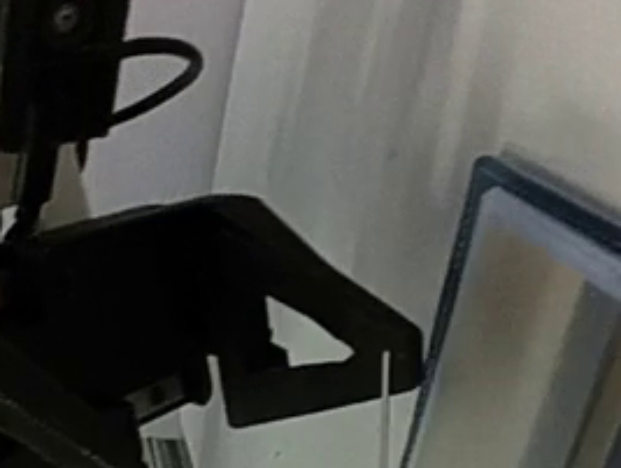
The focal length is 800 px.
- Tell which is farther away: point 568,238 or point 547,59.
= point 547,59
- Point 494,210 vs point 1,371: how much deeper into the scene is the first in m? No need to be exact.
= 0.04
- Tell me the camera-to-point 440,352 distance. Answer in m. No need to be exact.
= 0.19
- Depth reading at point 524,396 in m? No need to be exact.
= 0.15
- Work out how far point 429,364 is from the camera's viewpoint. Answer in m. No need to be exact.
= 0.19
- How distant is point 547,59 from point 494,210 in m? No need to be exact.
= 0.04
